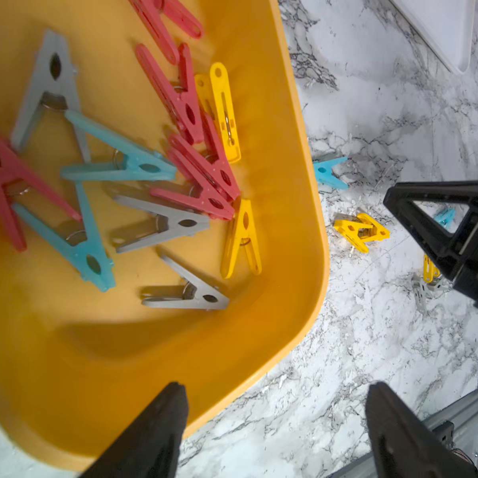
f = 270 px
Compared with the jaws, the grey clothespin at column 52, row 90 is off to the left.
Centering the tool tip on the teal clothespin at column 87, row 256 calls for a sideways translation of 4 in left.
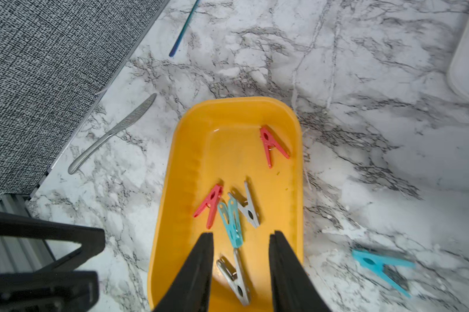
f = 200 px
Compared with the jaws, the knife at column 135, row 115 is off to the left.
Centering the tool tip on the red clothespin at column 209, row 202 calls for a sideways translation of 2 in left.
